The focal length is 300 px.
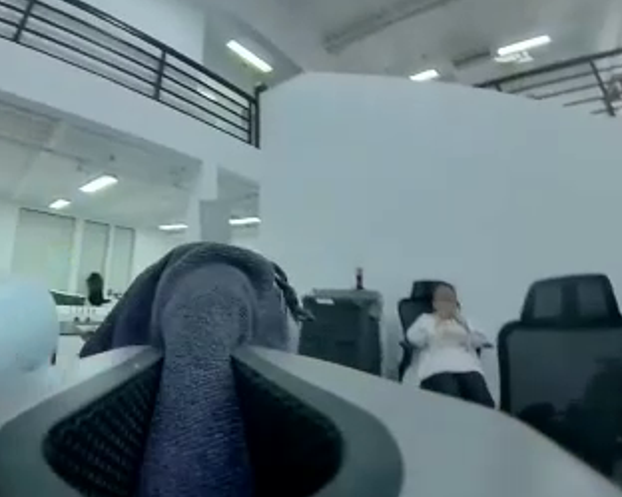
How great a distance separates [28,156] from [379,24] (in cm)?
591.2

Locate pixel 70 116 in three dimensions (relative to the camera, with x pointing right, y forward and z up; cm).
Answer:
(-181.0, 167.5, 102.1)

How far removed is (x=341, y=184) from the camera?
2870mm

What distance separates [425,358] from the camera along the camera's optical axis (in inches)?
77.36

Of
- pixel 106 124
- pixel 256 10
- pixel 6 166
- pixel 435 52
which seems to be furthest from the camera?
pixel 435 52

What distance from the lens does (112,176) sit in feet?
9.795

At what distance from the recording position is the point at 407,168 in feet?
8.453

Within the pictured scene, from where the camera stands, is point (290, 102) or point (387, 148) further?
point (290, 102)

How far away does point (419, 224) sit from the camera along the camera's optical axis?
2489mm

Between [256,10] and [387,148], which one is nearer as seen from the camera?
[387,148]

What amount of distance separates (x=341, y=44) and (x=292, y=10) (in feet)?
4.053

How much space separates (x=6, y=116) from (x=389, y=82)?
3719mm

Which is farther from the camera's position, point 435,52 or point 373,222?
point 435,52

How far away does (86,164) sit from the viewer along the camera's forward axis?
295.3cm

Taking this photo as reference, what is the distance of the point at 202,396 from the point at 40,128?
3423 mm

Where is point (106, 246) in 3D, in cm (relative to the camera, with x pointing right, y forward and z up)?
(-430.7, 543.4, -5.9)

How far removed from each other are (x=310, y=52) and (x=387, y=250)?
4.237 meters

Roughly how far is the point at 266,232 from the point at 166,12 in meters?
2.892

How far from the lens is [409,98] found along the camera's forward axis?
2.594 meters

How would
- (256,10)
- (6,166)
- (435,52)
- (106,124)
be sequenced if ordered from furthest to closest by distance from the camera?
1. (435,52)
2. (256,10)
3. (6,166)
4. (106,124)

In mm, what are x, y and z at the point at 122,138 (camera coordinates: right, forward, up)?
(-1603, 2144, 959)

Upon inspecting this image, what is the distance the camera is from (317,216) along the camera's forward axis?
296.8cm

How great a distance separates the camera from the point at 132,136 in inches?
83.74
